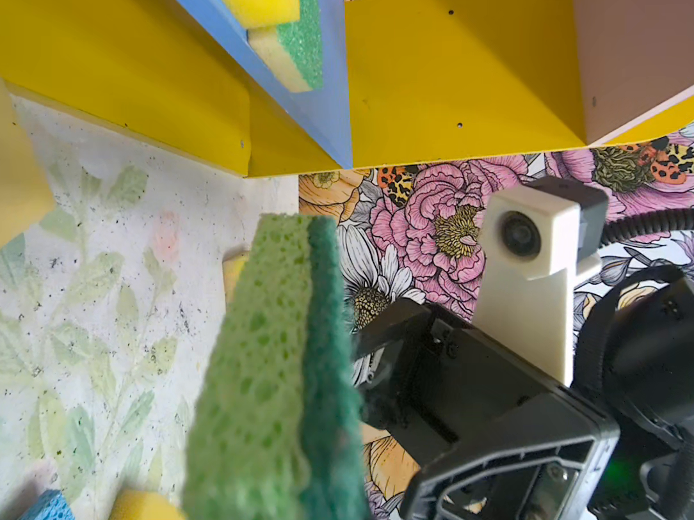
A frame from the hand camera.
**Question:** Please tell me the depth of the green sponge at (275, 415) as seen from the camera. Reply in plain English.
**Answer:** About 2.6 inches from the camera.

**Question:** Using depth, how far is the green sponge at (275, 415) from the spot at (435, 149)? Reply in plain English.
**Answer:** That's roughly 18.7 inches.

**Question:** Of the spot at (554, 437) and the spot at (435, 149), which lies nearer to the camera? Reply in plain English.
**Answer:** Looks like the spot at (554, 437).

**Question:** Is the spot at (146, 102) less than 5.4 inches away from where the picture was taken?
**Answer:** no

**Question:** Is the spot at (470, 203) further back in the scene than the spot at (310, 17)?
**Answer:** yes

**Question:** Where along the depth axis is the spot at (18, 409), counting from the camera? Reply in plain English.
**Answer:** The camera is 9.0 inches from the spot at (18, 409).

